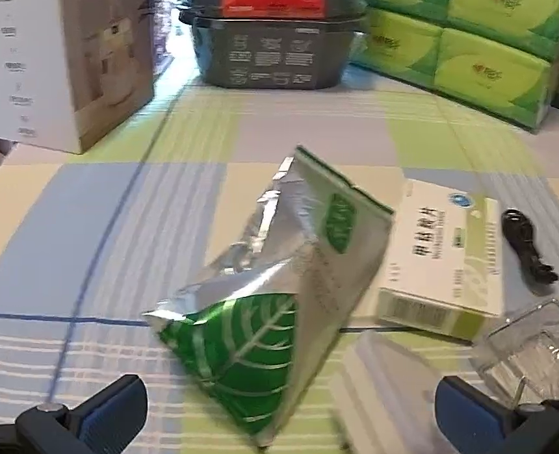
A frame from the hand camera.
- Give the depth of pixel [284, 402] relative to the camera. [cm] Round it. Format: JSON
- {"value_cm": 22}
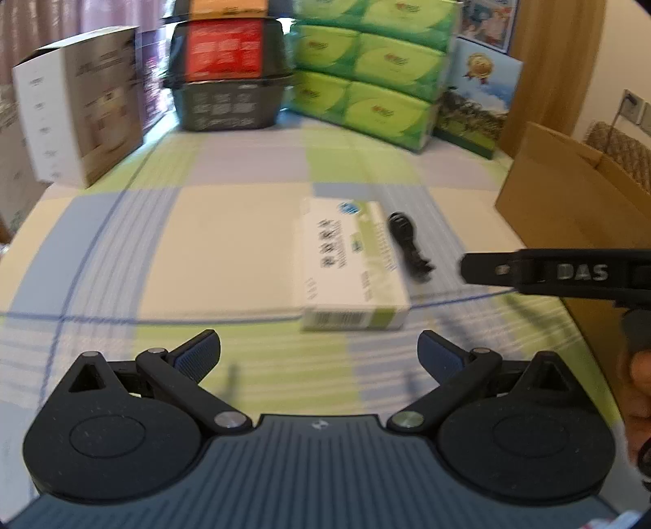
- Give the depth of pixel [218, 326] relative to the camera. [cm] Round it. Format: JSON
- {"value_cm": 20}
